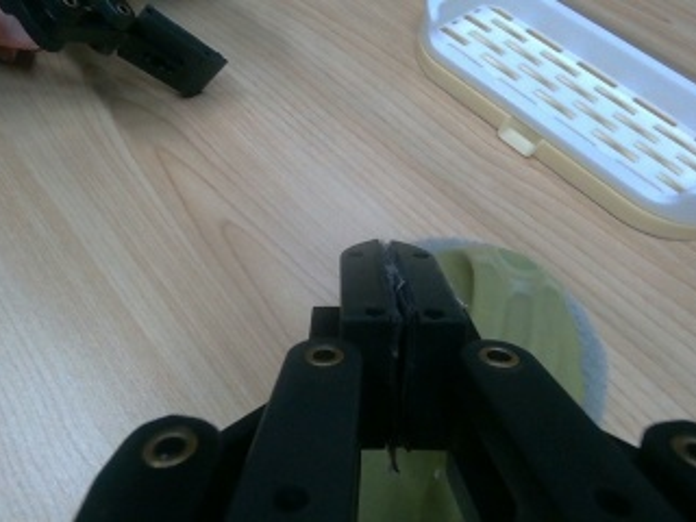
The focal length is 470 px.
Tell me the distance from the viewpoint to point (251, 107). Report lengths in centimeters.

21.7 cm

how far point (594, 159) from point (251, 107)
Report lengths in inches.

5.9 in

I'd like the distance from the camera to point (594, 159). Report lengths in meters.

0.195 m

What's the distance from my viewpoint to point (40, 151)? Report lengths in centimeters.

19.3 cm

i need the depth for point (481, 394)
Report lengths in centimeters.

6.6 cm

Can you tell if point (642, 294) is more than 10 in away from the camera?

no

